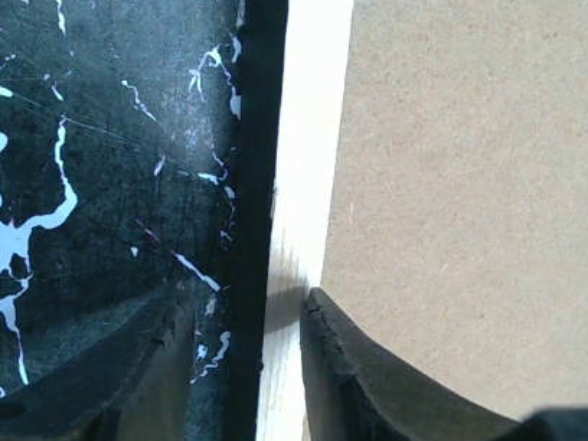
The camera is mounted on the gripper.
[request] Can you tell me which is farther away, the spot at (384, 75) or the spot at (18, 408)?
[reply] spot at (384, 75)
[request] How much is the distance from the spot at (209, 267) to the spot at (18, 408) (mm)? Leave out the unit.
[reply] 87
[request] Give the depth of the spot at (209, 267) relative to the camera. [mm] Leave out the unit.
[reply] 158
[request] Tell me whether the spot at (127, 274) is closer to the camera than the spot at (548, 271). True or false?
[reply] true
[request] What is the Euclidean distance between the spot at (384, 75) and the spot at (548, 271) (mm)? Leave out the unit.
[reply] 101
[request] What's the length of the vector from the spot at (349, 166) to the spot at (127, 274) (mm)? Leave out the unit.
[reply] 59
